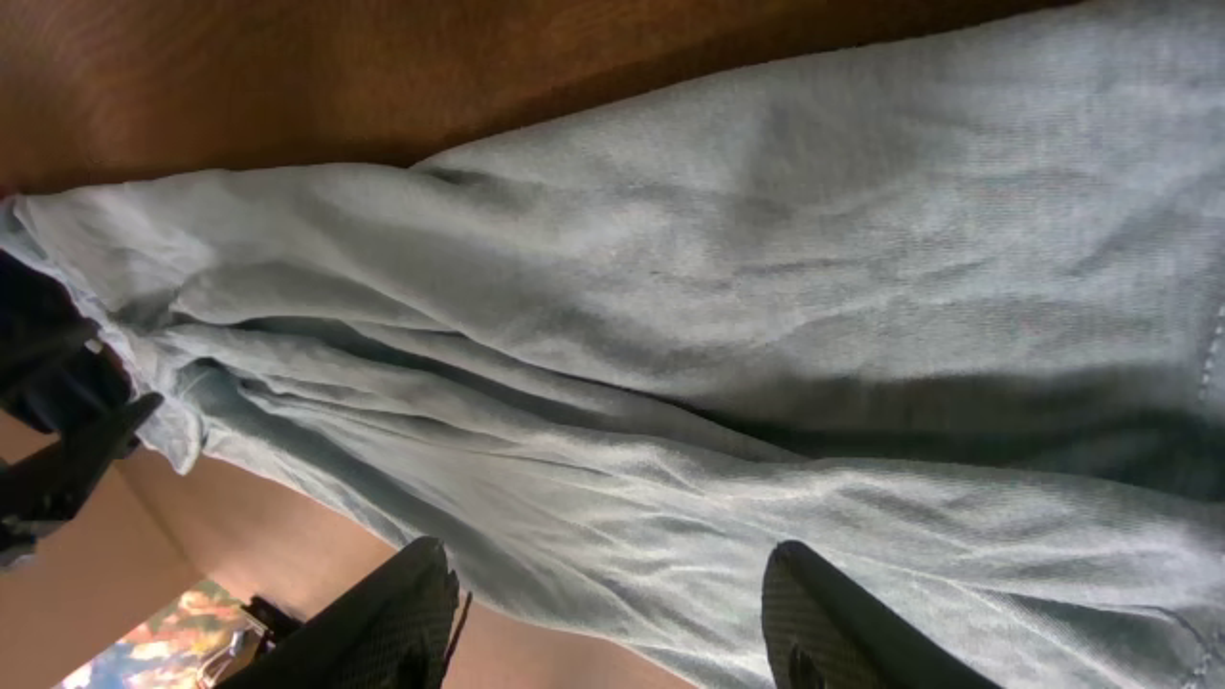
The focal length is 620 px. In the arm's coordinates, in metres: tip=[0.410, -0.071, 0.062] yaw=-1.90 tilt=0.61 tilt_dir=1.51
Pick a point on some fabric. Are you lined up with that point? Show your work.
Fabric: at (797, 303)
Spot straight below the gripper: (779, 355)
Gap right in the picture ≈ 0.001 m
Gap up in the picture ≈ 0.015 m
Picture right, in the arm's axes = (cos(yaw), sin(yaw)) = (cos(-1.90), sin(-1.90)) = (-0.323, -0.946)
Picture up, in the arm's axes = (-sin(yaw), cos(yaw)) = (0.946, -0.323)
Move = gap right * picture right + gap up * picture up = 0.001 * (-0.323, -0.946) + 0.015 * (0.946, -0.323) = (0.014, -0.006) m
New position = tip + move = (0.410, -0.071) + (0.014, -0.006) = (0.424, -0.077) m
Distance to move = sqrt(0.014^2 + (-0.006)^2) = 0.015 m
Lined up (within 0.02 m)? 0.015 < 0.02, so yes
